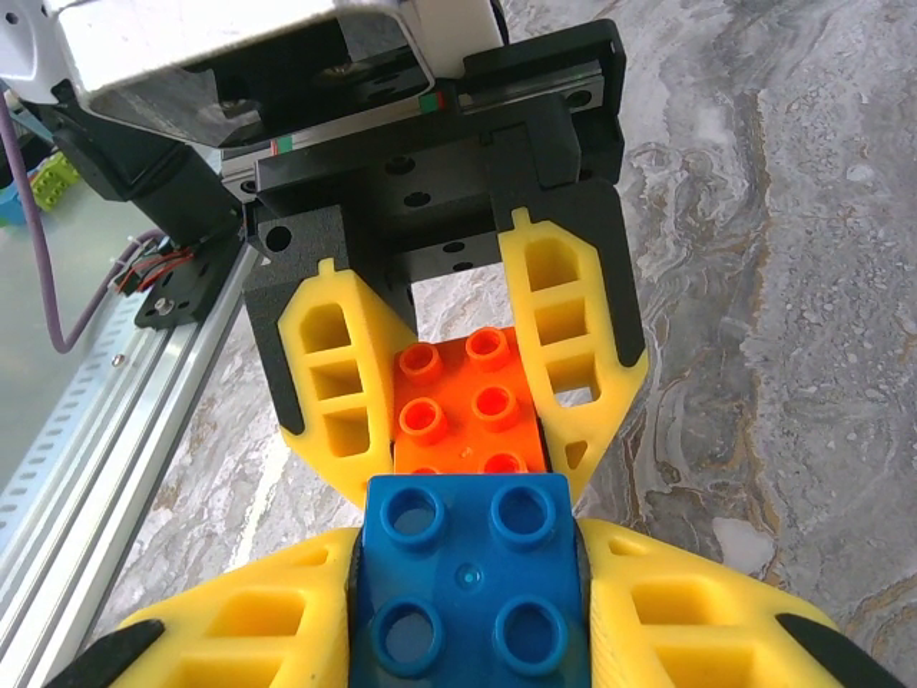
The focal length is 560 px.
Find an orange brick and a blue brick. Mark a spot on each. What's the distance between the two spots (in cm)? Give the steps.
Orange brick: at (466, 409), depth ~ 12.3 cm
Blue brick: at (466, 588), depth ~ 7.7 cm
Difference in the image plane ~ 2.0 cm
Depth difference = 12.3 - 7.7 = 4.6 cm
Straight-line distance = sqrt(difference in the image plane**2 + depth difference**2) = sqrt(2.0**2 + 4.6**2) = 5.0 cm
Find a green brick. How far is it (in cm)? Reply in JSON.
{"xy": [50, 179], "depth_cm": 71.1}
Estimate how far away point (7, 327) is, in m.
0.541
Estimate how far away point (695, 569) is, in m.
0.071
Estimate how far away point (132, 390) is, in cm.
38.5
